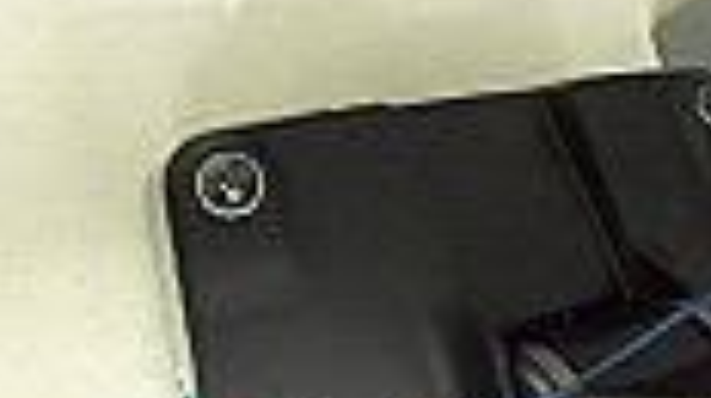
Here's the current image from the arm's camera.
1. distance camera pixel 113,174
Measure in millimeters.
725 mm
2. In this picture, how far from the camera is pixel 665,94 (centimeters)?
59.2 cm
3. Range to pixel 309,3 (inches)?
32.6 in
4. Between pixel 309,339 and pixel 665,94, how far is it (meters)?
0.466 m
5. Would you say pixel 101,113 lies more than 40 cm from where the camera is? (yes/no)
yes
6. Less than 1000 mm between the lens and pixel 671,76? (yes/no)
yes
